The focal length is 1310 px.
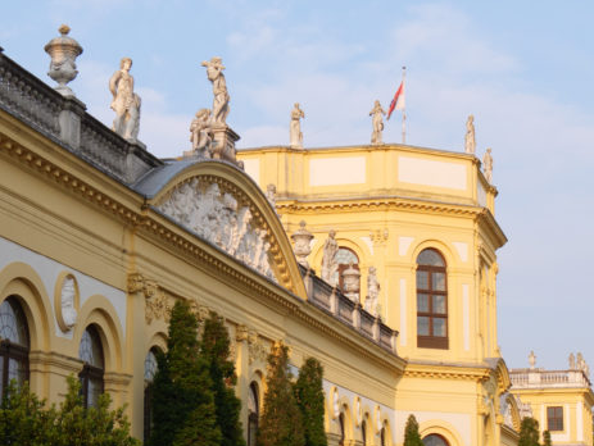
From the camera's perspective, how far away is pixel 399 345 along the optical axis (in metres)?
49.3

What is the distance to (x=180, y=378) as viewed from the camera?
2485 cm

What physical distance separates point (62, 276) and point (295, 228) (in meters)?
27.7

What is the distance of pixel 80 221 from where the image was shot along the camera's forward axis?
22.3m

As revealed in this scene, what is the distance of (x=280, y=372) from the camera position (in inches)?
1235

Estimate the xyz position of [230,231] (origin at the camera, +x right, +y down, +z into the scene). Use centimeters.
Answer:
(-154, 20, 3018)

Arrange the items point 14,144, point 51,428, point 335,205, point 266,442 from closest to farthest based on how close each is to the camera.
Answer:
point 51,428 → point 14,144 → point 266,442 → point 335,205

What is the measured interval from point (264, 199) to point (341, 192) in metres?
18.0

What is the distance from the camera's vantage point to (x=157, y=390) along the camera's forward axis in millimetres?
24697

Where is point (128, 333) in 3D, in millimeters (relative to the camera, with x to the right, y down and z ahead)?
(-3111, 2055, 24072)

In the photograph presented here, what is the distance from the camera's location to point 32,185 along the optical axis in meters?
20.6

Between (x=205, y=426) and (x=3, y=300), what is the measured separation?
633 cm

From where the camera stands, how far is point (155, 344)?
25.5 m

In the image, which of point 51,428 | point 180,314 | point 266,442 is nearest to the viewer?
point 51,428

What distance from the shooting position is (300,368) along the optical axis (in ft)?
115

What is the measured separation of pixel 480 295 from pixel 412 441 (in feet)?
27.8

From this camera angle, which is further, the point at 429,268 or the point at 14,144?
the point at 429,268

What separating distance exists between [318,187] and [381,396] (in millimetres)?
8674

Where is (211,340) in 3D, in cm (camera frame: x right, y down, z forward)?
(-175, 239, 2649)

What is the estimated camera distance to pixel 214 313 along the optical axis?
27.7m

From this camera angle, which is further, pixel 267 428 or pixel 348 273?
pixel 348 273

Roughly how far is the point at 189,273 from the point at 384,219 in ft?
73.8

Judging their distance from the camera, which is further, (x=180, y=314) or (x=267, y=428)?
(x=267, y=428)
